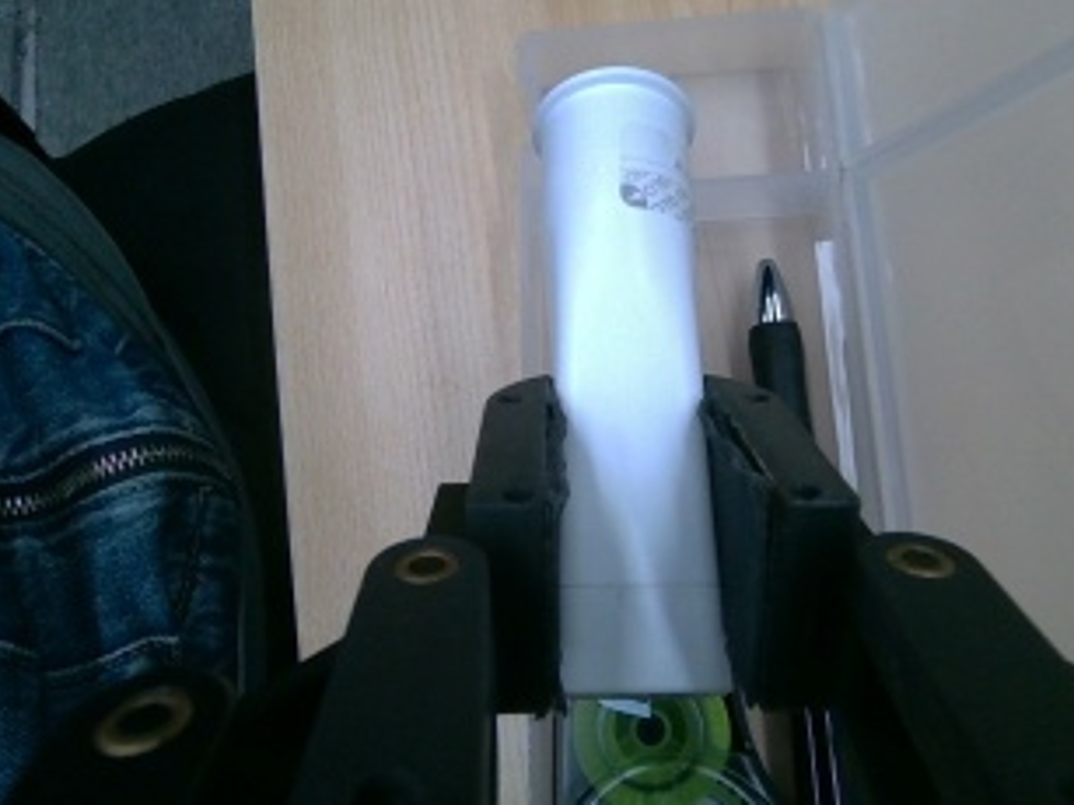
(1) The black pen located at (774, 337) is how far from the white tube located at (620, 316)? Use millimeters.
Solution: About 78 mm apart.
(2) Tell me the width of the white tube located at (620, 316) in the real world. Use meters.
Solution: roughly 0.019 m
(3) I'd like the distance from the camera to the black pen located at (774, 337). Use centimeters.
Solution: 17.0 cm.
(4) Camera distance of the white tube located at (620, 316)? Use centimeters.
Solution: Maybe 10.2 cm.
